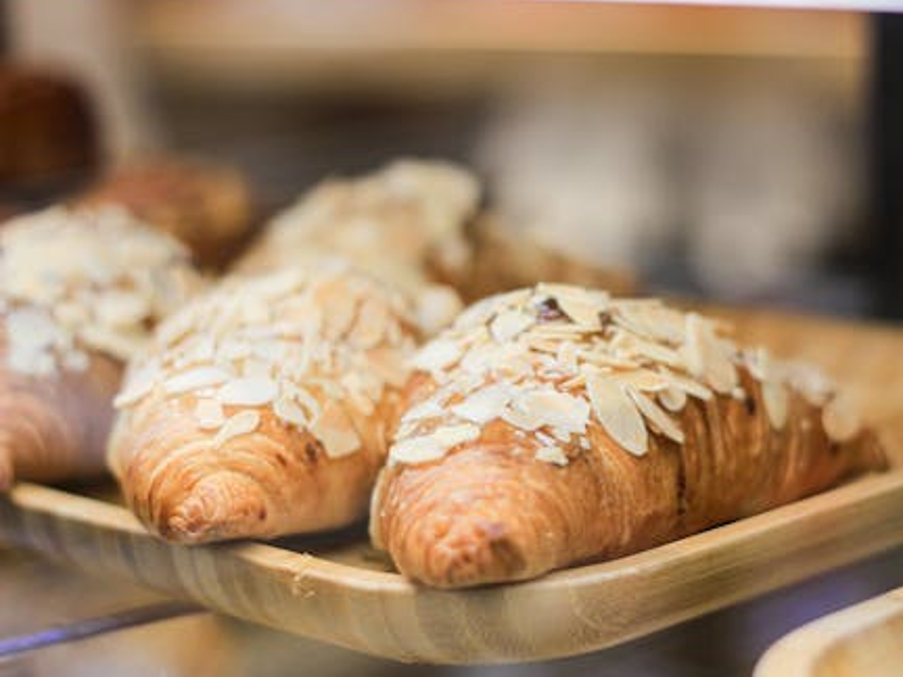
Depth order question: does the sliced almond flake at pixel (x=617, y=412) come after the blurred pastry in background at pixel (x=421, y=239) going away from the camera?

no

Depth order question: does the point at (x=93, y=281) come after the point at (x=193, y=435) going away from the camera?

yes

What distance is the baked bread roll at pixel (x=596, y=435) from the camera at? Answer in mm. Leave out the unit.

648

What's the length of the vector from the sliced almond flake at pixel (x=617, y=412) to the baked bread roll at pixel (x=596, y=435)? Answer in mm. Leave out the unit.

10

